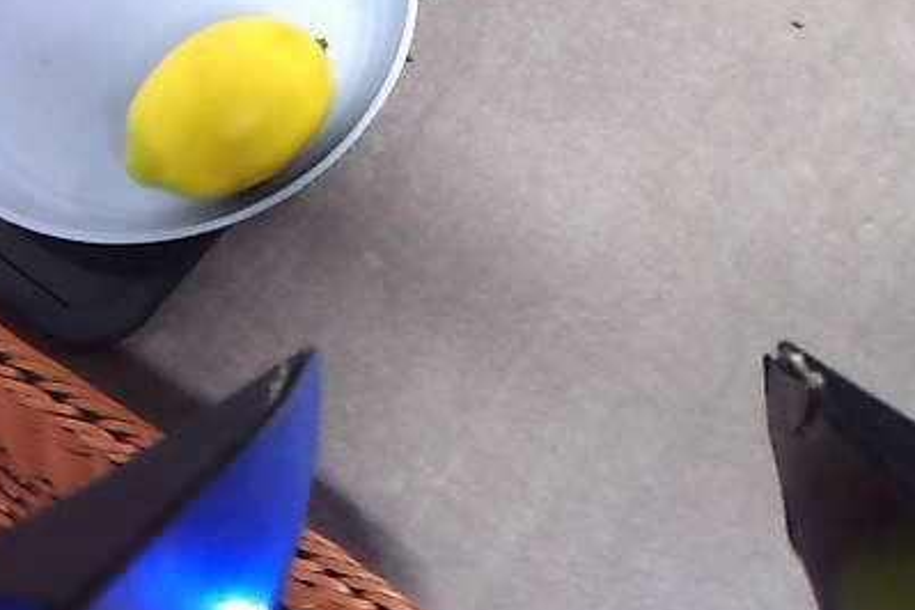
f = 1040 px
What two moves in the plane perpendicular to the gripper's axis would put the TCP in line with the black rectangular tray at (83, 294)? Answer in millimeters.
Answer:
Move 173 millimeters to the left and 108 millimeters down.
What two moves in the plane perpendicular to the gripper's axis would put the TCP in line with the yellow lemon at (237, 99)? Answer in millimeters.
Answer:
The in-plane displacement from the gripper axis to the yellow lemon at (237, 99) amounts to 108 millimeters to the left and 32 millimeters down.
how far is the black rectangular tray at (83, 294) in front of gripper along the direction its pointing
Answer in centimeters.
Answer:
23 centimeters.
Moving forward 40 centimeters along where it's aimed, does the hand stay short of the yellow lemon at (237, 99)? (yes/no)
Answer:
No
